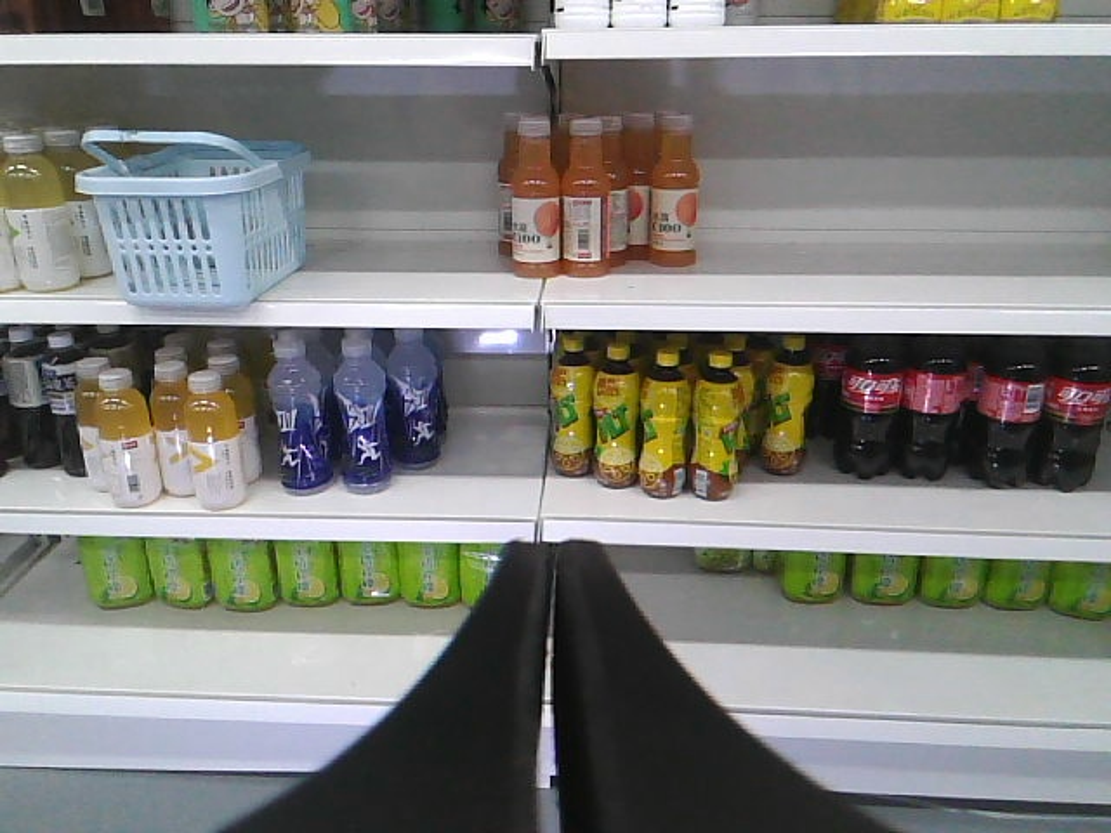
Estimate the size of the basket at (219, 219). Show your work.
True span ≈ 25.4 cm
Edges: (100, 217), (305, 222)
Apparent span = √((305 - 100)² + (222 - 217)²) = 205 px
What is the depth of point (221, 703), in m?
1.188
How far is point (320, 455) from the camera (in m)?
1.198
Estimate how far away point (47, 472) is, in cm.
126.0
